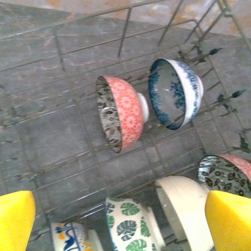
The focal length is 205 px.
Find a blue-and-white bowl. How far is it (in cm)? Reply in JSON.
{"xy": [178, 93], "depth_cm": 37.0}
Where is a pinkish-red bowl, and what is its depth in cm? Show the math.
Location: (122, 112)
Edges: (114, 77), (132, 143)
Apparent size = √((132 − 114)² + (143 − 77)²) = 68 px
Real size ≈ 9.3 cm
Depth = focal length × real size / apparent size = 205 × 9.3 / 68 = 28.0 cm
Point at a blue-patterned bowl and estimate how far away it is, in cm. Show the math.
Location: (70, 235)
Edges: (51, 236), (98, 236)
Apparent size = 98 − 51 = 47 px
Real size ≈ 6.4 cm
Depth = focal length × real size / apparent size = 205 × 6.4 / 47 = 27.9 cm
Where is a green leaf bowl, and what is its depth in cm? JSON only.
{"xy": [131, 222], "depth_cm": 25.5}
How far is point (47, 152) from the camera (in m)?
0.378
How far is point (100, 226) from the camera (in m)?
0.360
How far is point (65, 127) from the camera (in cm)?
39.4
